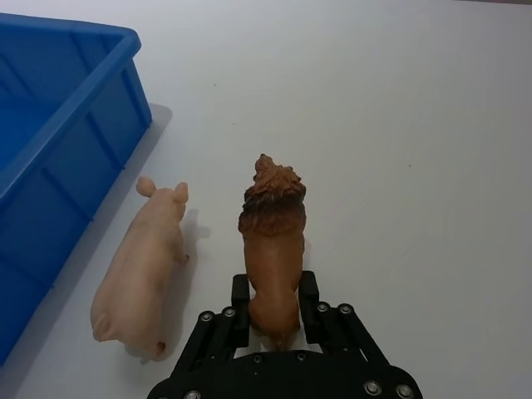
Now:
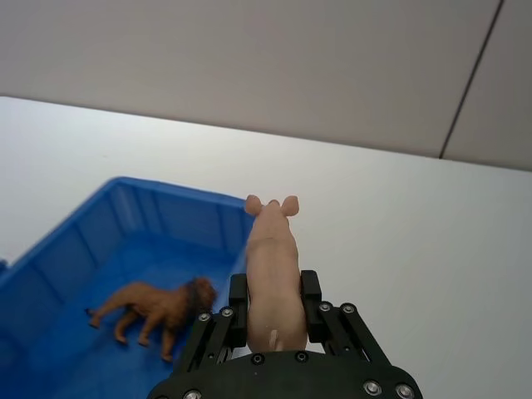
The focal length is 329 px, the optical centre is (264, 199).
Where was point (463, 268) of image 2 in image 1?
[400, 107]
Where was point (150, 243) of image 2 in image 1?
[13, 109]
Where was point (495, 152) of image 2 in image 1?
out of view
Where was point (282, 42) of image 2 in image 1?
out of view
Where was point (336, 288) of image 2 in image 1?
[244, 139]
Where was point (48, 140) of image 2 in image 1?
out of view
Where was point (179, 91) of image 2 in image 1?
out of view
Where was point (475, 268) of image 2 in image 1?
[413, 107]
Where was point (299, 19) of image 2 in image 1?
out of view
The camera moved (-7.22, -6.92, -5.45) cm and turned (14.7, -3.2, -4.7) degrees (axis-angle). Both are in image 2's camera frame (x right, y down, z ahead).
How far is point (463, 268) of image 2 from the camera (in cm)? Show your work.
Same point in image 1: (400, 107)
Lens distortion: small
With the camera's turn undone = (400, 107) rotated by (-14.7, 3.2, 4.7) degrees = (421, 204)
Parallax in y = 204 - 268 = -64 px
Pixels from centre = 204 - 199 = 5 px
Depth = (focal length × move down - pixels from centre × move ahead) / parallax = (329 × (-6.92) - 5 × (-5.45)) / (-64) = (-2276.68 - (-27.25)) / (-64) = -2249.43 / (-64) = 35.1 cm
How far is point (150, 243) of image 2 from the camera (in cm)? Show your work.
Same point in image 1: (13, 109)
Lens distortion: small
With the camera's turn undone = (13, 109) rotated by (-14.7, 3.2, 4.7) degrees = (55, 179)
Parallax in x = 55 - 150 = -95 px
Pixels from centre = 55 - 264 = -209 px
Depth = (focal length × move right - pixels from centre × move ahead) / parallax = (329 × (-7.22) - (-209) × (-5.45)) / (-95) = (-2375.38 - 1139.05) / (-95) = -3514.43 / (-95) = 37.0 cm
